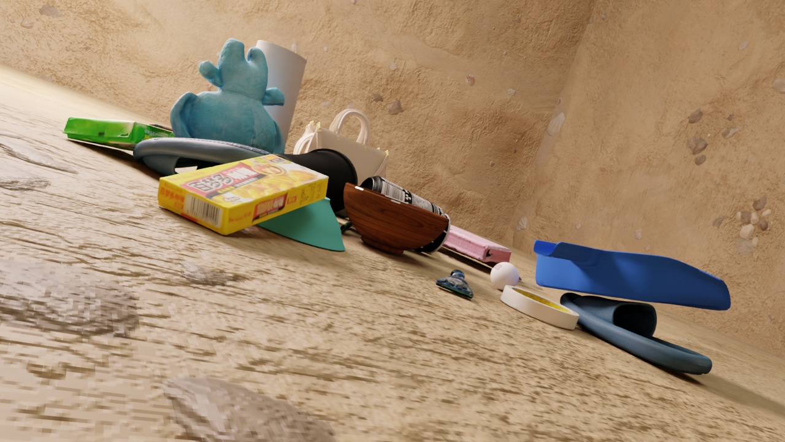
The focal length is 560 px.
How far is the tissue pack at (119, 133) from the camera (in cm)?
71.8
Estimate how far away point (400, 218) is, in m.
0.72
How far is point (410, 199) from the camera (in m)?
0.85
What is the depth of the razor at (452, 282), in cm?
66.4
